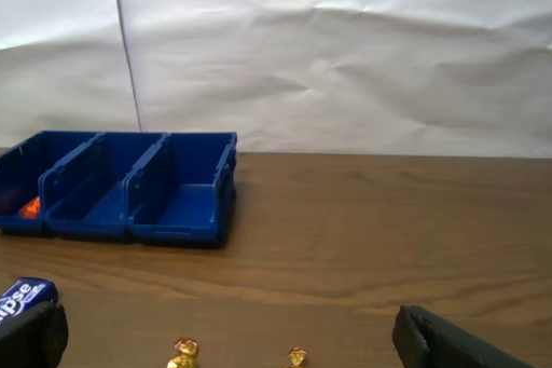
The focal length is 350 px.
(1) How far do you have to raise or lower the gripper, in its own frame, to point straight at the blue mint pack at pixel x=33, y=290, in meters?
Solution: down by 0.148 m
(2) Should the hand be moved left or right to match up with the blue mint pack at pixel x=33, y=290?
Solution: left
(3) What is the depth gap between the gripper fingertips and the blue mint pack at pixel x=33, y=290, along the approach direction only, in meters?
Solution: 0.161 m
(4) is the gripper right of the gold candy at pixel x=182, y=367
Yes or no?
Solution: yes
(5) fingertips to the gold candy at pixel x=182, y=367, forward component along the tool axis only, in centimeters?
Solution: 9.5 cm
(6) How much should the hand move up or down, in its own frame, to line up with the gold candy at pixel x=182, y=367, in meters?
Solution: down by 0.159 m
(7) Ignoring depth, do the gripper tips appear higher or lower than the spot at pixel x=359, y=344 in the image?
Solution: higher
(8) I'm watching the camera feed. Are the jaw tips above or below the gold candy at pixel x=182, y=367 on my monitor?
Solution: above
